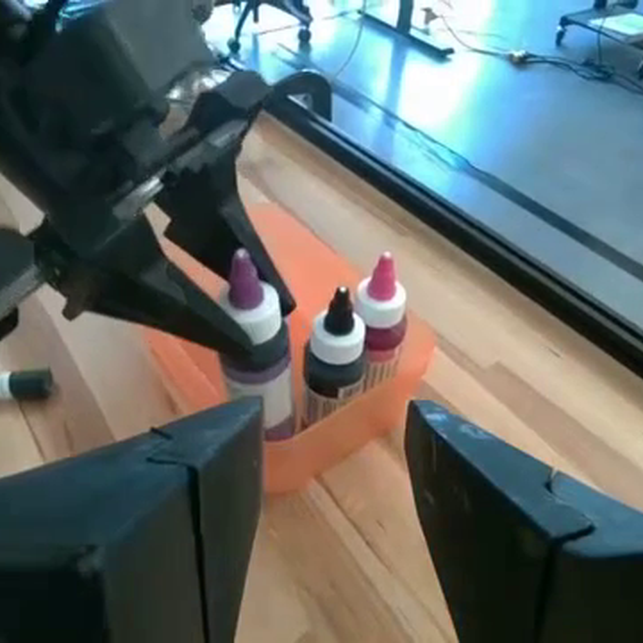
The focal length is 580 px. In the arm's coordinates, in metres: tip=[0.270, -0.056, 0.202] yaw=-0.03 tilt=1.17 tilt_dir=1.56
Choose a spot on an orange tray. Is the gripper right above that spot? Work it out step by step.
Orange tray: at (399, 383)
Where the gripper would land: below the image
Error right in the image ≈ 0.045 m
Error up in the image ≈ 0.149 m
Image right, in the arm's axes = (cos(yaw), sin(yaw)) = (cos(-0.03), sin(-0.03)) = (1.000, -0.030)
Image up, in the arm's axes = (-sin(yaw), cos(yaw)) = (0.030, 1.000)
Move = error right × image right + error up × image up = 0.045 × (1.000, -0.030) + 0.149 × (0.030, 1.000) = (0.049, 0.148) m
Goal = tip + move = (0.270, -0.056) + (0.049, 0.148) = (0.319, 0.092) m
Length of the move = √(0.049² + 0.148²) = 0.156 m
Lined up (within 0.02 m)? 0.156 ≥ 0.02, so no
